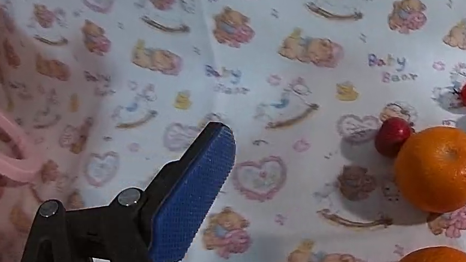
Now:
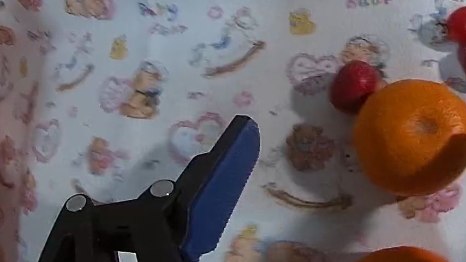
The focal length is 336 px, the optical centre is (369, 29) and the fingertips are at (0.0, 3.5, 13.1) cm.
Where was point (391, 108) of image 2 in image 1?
[425, 142]
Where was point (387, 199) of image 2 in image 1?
[419, 219]
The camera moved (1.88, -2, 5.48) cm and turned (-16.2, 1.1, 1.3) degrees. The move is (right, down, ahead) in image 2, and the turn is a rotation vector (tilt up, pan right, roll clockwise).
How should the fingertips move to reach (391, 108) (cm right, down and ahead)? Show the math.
Match in image 1: (425, 142)
Lens distortion: too large to triangulate
Depth by eye ≈ 12.6 cm
Right of the camera = (x − centre x) × depth ÷ focal length = (391 − 369) × 12.6 ÷ 336 = 0.8 cm
Down from the camera = (y − centre y) × depth ÷ focal length = (108 − 29) × 12.6 ÷ 336 = 3.0 cm
Offset = (right, down, depth) − fingertips = (0.8, 3.0, 12.6) − (0.0, 3.5, 13.1) = (0.8, -0.5, -0.5) cm
If I closed now, would that point be between the fingertips? yes
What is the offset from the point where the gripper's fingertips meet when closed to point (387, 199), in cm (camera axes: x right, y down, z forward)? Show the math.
Match in image 1: (419, 219)
Lens distortion: too large to triangulate
Depth by eye ≈ 14.0 cm
Right of the camera ≈ 0.8 cm
Down from the camera ≈ 7.8 cm
Offset = (right, down, depth) − fingertips = (0.8, 7.8, 14.0) − (0.0, 3.5, 13.1) = (0.8, 4.3, 0.9) cm
If I closed now, would that point be between the fingertips? no
